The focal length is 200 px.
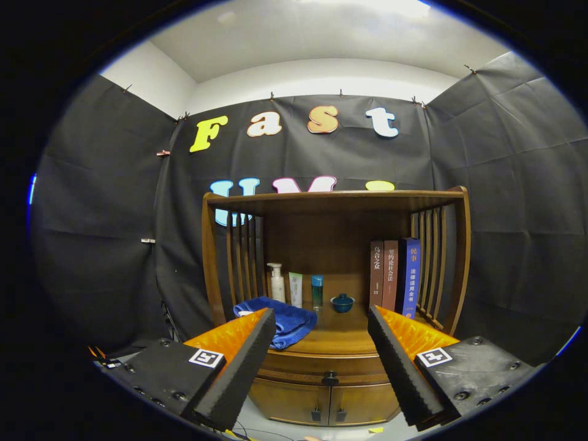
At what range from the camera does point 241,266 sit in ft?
1.797

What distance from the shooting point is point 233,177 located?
1.163m

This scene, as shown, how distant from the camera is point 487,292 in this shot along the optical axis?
0.498m

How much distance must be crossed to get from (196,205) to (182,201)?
0.389 feet

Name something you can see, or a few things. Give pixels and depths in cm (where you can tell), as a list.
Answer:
- blue towel (282, 322): 40.1 cm
- wooden cabinet (332, 343): 37.3 cm
- white pump bottle (277, 282): 62.5 cm
- teal bottle (317, 292): 60.5 cm
- small dark knob (329, 379)
- little blue lidded cup (342, 302): 54.2 cm

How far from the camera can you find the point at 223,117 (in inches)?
49.34

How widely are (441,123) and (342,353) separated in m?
1.512

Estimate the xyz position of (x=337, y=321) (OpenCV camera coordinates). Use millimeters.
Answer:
(115, 330, 491)

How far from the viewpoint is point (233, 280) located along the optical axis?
0.495 m

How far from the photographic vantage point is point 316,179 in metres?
1.089

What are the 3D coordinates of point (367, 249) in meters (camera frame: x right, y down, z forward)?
(0.252, 0.114, 0.648)

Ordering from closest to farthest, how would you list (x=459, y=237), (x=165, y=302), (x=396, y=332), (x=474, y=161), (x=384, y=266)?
(x=396, y=332)
(x=459, y=237)
(x=384, y=266)
(x=474, y=161)
(x=165, y=302)

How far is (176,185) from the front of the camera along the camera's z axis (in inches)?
46.85

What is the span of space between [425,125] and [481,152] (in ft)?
1.872

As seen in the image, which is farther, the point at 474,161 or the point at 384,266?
the point at 474,161

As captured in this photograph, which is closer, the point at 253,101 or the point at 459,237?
the point at 459,237

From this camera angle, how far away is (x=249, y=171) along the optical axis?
3.793 ft

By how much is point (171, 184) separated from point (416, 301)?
5.057ft
